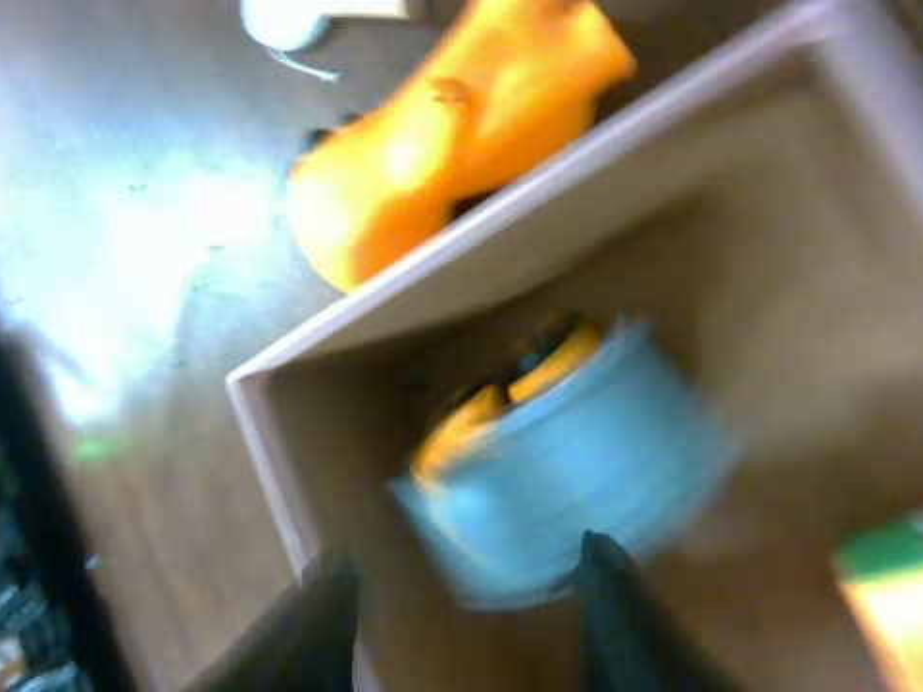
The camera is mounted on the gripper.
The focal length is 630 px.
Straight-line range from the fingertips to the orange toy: 16.0 cm.
